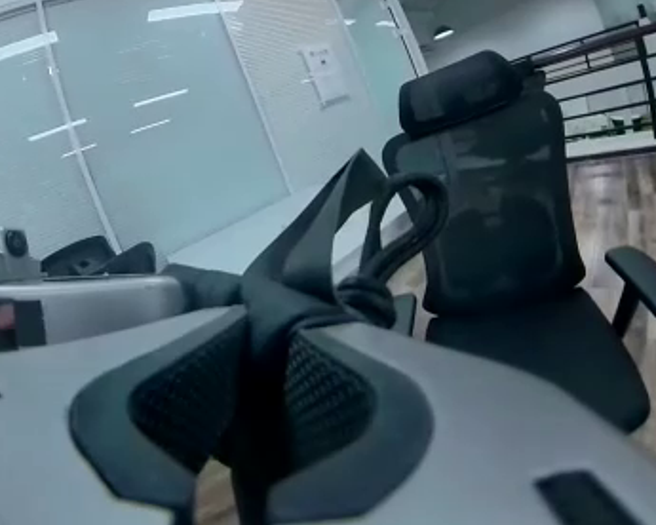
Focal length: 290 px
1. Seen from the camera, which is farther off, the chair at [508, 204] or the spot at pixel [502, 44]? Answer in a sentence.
The more distant is the spot at pixel [502, 44].
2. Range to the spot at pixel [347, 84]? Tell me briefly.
203 centimetres.
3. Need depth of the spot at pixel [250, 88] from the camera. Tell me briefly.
Maybe 151 centimetres.
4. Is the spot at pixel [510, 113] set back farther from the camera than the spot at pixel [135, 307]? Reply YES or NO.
YES
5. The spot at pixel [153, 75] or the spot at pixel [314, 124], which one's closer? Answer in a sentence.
The spot at pixel [153, 75] is the nearer one.
